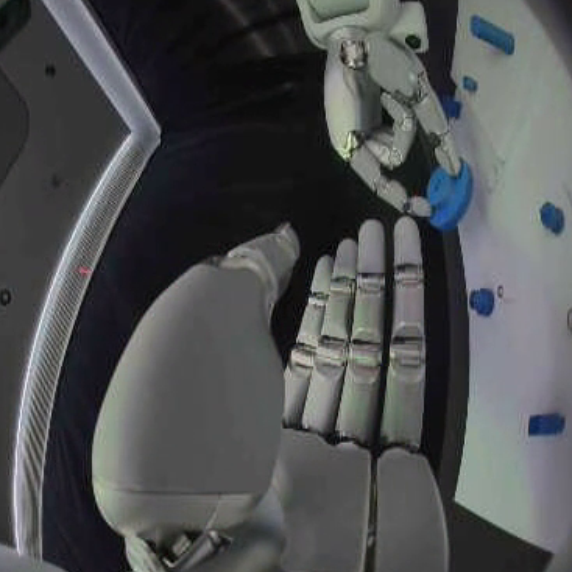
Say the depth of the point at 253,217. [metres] 0.773 metres.
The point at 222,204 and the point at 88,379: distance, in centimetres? 86.1 centimetres.
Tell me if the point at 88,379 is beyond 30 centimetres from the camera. Yes.
